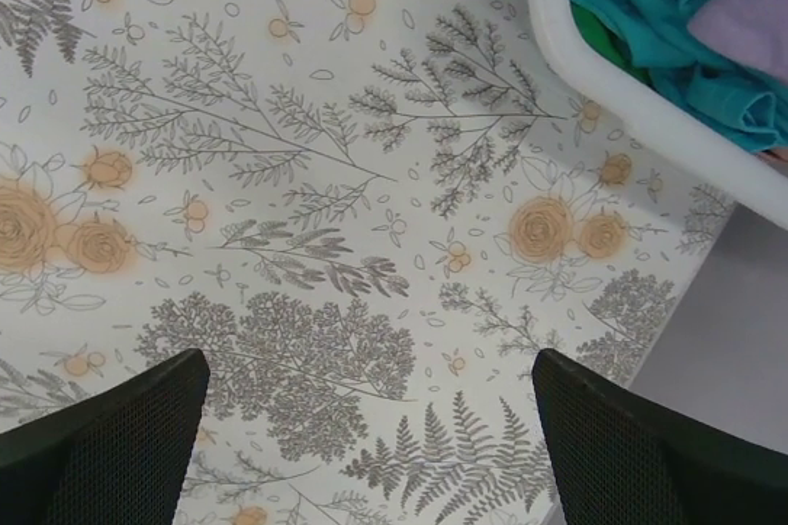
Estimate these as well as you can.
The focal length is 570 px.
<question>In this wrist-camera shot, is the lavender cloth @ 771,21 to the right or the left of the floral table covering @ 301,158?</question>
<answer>right</answer>
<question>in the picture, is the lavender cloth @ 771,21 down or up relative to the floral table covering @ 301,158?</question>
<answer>up</answer>
